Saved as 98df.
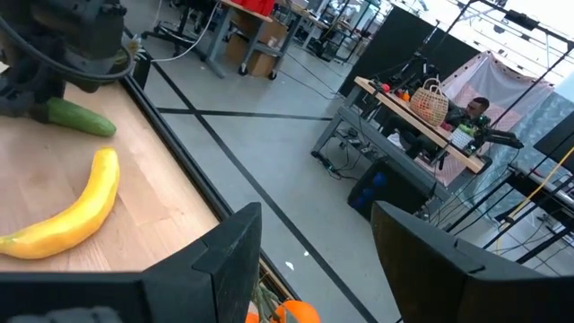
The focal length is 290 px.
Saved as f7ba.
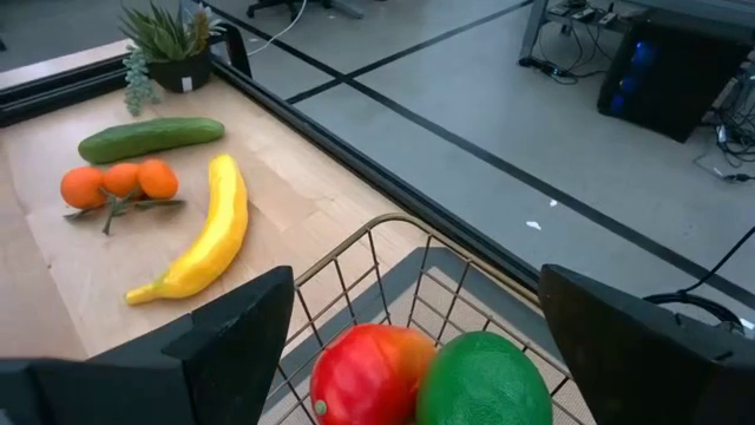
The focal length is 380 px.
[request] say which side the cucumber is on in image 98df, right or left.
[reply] left
